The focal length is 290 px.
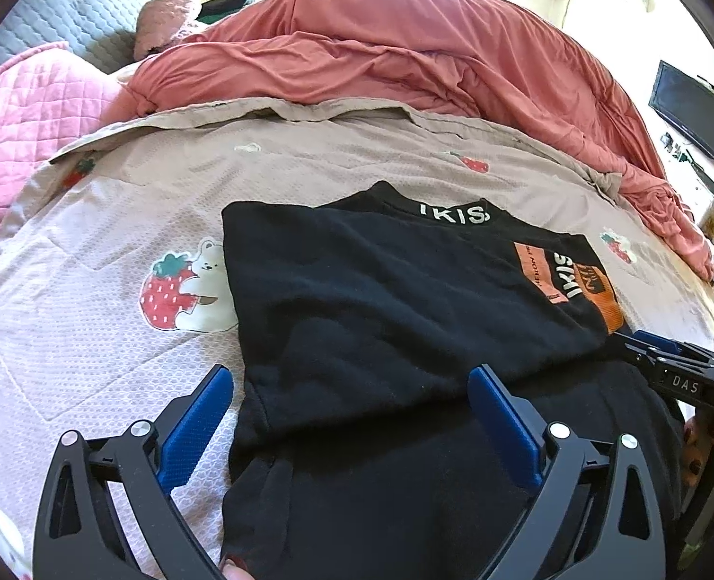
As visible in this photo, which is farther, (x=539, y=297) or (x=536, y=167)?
(x=536, y=167)

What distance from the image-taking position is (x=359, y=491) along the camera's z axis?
10.2 cm

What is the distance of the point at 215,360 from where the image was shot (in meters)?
0.15

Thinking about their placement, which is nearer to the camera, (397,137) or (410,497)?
(410,497)

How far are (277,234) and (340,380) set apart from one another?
100 mm

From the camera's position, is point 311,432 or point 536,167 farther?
point 536,167

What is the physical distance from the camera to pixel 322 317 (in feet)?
0.48

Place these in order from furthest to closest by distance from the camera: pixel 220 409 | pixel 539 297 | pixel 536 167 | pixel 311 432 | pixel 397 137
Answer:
pixel 536 167 > pixel 397 137 > pixel 539 297 > pixel 311 432 > pixel 220 409

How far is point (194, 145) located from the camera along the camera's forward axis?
308 millimetres

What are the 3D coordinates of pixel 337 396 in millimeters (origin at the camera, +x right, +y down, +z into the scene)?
(-9, 47, 122)

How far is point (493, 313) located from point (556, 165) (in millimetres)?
539

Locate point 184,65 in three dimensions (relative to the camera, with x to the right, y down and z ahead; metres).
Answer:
(-0.318, -0.421, 0.349)

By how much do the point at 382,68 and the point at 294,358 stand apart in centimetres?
53.9

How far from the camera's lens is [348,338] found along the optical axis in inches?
5.49

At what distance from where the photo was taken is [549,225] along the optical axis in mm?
318

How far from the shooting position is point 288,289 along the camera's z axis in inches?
6.03

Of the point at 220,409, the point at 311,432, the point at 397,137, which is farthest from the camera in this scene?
the point at 397,137

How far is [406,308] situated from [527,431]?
0.10 metres

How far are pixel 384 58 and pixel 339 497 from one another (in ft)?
2.00

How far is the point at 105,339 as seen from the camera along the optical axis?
5.40 inches

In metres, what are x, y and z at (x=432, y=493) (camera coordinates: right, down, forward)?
(0.034, 0.091, 0.104)

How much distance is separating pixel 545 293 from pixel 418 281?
13.4 centimetres

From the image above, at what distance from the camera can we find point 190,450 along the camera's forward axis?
7.0 centimetres
